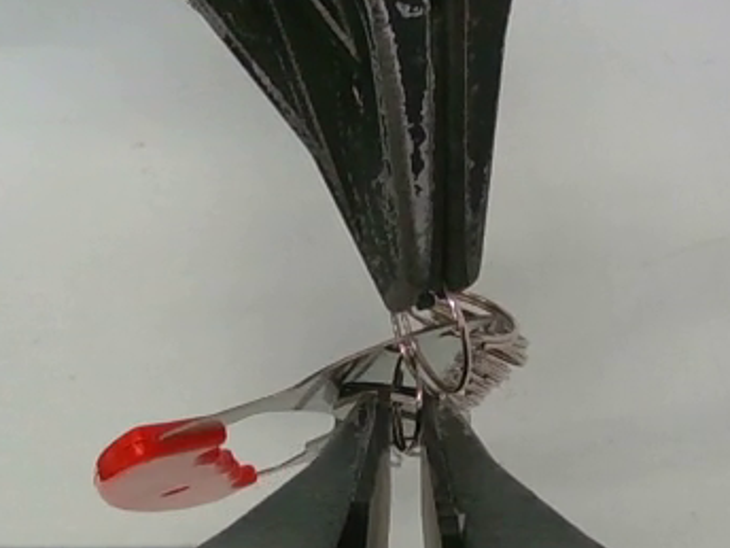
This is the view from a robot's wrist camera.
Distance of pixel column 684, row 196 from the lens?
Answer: 0.458 m
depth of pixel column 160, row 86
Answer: 0.428 m
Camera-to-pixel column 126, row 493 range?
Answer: 0.169 m
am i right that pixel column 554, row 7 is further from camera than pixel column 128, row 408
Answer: Yes
